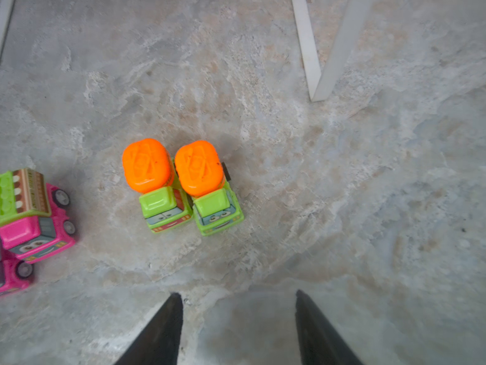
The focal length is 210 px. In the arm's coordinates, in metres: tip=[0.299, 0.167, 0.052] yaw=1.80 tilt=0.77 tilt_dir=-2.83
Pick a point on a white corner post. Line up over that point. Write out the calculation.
White corner post: at (321, 82)
Going straight down, the gripper lands at: (240, 289)
Gap right in the picture: about 0.055 m
Gap up in the picture: about 0.123 m
Picture right, in the arm's axes = (cos(yaw), sin(yaw)) = (cos(1.80), sin(1.80)) = (-0.227, 0.974)
Picture up, in the arm's axes = (-sin(yaw), cos(yaw)) = (-0.974, -0.227)
Move = gap right * picture right + gap up * picture up = 0.055 * (-0.227, 0.974) + 0.123 * (-0.974, -0.227) = (-0.132, 0.026) m
New position = tip + move = (0.299, 0.167) + (-0.132, 0.026) = (0.167, 0.193) m
Distance to move = sqrt((-0.132)^2 + 0.026^2) = 0.135 m
Already lined up (within 0.02 m)? 0.135 >= 0.02, so no
